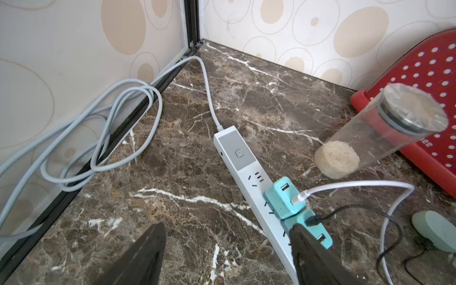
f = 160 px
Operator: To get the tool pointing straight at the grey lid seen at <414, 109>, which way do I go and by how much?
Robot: 211 mm right, then 38 mm up
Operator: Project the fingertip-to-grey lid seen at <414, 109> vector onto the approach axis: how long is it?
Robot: 112 mm
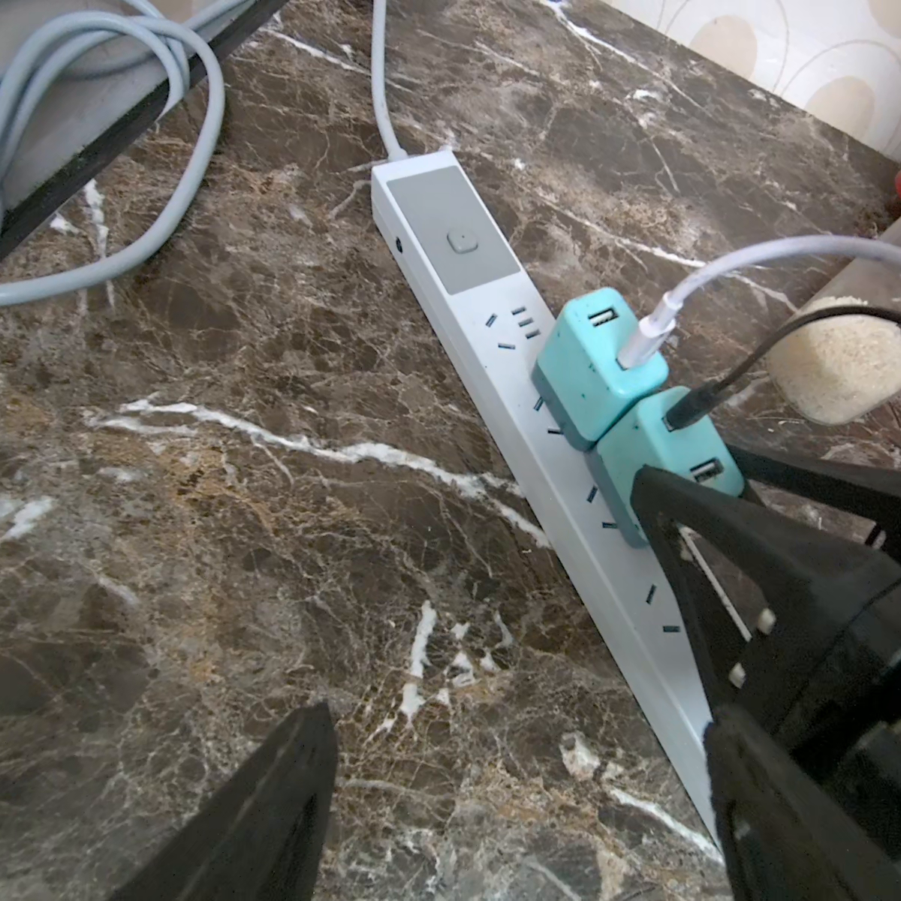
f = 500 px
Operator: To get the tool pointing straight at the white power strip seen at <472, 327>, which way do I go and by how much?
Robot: 18 mm left, then 33 mm up
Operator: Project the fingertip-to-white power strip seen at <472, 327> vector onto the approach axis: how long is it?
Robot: 156 mm
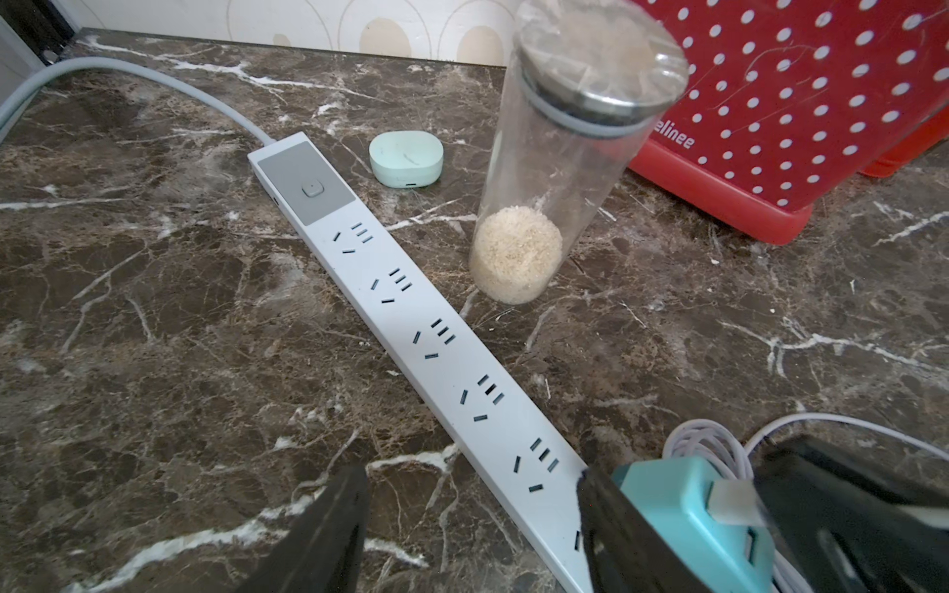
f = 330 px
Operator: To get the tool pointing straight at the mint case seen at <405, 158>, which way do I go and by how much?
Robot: 51 mm left, then 60 mm up
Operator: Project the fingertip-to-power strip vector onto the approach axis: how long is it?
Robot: 102 mm
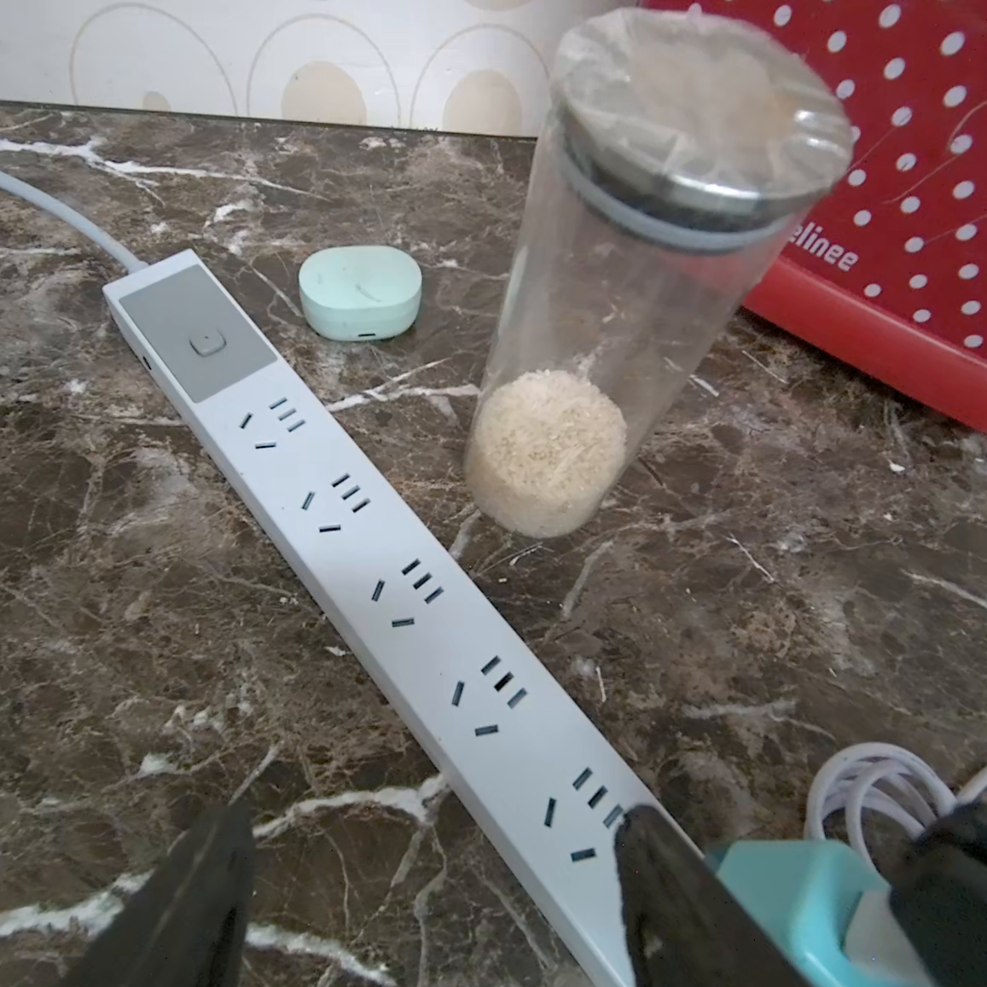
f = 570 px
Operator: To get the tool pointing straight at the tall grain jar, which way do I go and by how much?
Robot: 46 mm right, then 53 mm up
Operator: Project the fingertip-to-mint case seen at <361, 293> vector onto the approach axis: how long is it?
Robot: 222 mm
